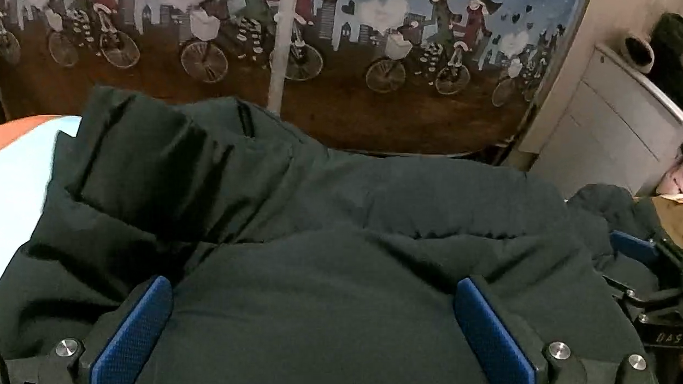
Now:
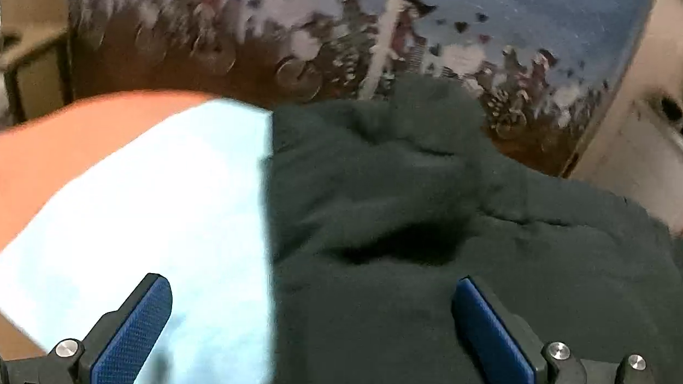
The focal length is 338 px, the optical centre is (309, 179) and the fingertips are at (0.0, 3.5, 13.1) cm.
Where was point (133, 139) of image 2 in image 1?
out of view
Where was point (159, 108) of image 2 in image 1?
out of view
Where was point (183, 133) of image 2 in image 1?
[8, 168]
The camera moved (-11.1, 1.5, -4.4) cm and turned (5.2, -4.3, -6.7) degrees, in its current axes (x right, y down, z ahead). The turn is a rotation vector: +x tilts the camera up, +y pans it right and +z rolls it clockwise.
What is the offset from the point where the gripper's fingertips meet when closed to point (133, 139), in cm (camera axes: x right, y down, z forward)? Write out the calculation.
In image 1: out of view, so can't triangulate
Depth by eye ~ 19.9 cm
Right of the camera ~ -11.5 cm
Down from the camera ~ -2.6 cm
Offset = (right, down, depth) - fingertips = (-11.5, -2.6, 19.9) - (0.0, 3.5, 13.1) = (-11.5, -6.1, 6.8) cm
Between the fingers? no
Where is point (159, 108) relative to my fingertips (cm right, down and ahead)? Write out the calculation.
In image 1: out of view, so can't triangulate
Depth by eye ~ 23.8 cm
Right of the camera ~ -11.5 cm
Down from the camera ~ -5.4 cm
Offset = (right, down, depth) - fingertips = (-11.5, -5.4, 23.8) - (0.0, 3.5, 13.1) = (-11.5, -8.9, 10.7) cm
Between the fingers? no
